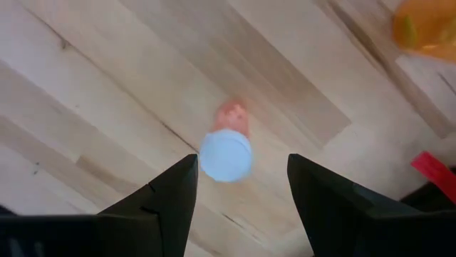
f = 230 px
Reaching the red scrap means the fingers travel 14.0 centimeters right, 3.1 centimeters down and 4.9 centimeters forward.
Getting the TCP in line with the white cap takes 1.0 centimeters left and 0.3 centimeters up.
The gripper's remaining advance to be level with the white cap is 1.1 centimeters.
